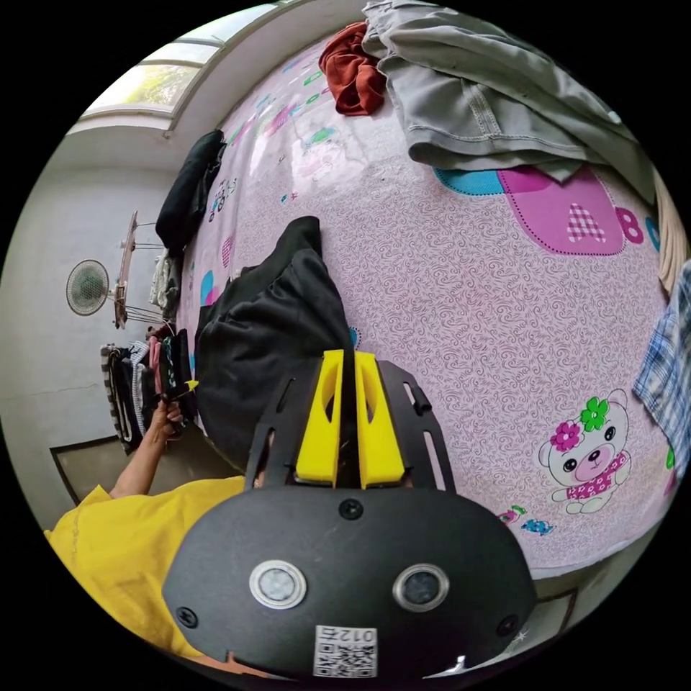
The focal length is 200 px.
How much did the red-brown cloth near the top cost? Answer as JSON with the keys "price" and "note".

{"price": null, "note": "The price can't be told from the photo."}

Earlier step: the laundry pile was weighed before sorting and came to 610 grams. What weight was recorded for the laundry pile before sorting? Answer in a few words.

610 grams

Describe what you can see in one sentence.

A gripper with yellow fingers is over a black garment on a pink patterned sheet, with other clothes lying around, a person in yellow at the left, and a fan and hanging clothes by the wall.

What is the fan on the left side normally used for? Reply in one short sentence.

It is used to move air and keep people cool.

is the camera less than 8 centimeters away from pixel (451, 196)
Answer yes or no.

no

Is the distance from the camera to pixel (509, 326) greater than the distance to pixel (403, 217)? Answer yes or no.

no

